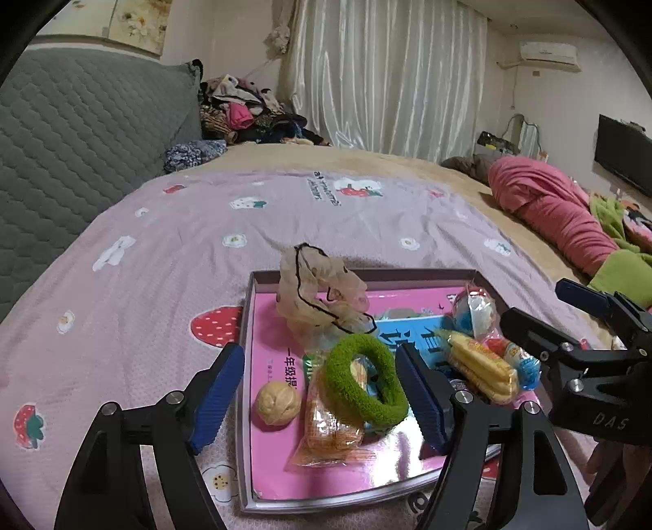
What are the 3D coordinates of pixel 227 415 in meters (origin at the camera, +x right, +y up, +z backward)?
(-0.074, -0.106, -0.166)

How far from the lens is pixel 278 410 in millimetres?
154

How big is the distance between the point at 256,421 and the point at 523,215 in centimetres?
93.5

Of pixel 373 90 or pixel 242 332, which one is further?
pixel 373 90

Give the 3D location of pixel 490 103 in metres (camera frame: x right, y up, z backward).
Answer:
(2.045, 2.136, -1.967)

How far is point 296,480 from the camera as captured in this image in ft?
0.430

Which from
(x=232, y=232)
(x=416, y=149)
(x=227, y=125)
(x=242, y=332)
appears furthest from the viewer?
(x=416, y=149)

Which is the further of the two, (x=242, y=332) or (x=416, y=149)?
(x=416, y=149)

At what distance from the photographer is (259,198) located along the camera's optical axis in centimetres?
48.5

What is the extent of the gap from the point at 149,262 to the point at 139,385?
0.631 ft

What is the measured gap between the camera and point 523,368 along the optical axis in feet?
0.540

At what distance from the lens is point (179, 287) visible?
267mm

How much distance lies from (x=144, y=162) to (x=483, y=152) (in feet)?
10.073

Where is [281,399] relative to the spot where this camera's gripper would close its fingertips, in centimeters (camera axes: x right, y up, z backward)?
(-2.8, -4.8, -2.8)

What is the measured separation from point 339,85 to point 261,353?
7.855ft

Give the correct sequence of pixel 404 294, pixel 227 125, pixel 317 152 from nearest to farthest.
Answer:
pixel 404 294 → pixel 317 152 → pixel 227 125

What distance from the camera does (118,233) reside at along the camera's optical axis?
336 mm

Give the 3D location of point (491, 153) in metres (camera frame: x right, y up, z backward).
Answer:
(1.864, 1.385, -2.054)

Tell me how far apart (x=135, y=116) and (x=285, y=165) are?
613mm

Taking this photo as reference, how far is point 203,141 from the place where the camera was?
1.004 m

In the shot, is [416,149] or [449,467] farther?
[416,149]

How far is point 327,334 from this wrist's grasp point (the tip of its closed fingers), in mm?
84

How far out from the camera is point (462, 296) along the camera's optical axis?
0.797ft

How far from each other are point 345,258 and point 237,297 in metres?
0.144

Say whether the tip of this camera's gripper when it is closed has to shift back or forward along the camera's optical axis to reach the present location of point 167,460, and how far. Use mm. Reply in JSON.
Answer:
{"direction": "back", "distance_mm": 85}

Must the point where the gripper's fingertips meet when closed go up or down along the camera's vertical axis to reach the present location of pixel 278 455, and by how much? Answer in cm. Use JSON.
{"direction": "down", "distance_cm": 9.0}

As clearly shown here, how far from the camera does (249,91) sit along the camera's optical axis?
1.363 metres
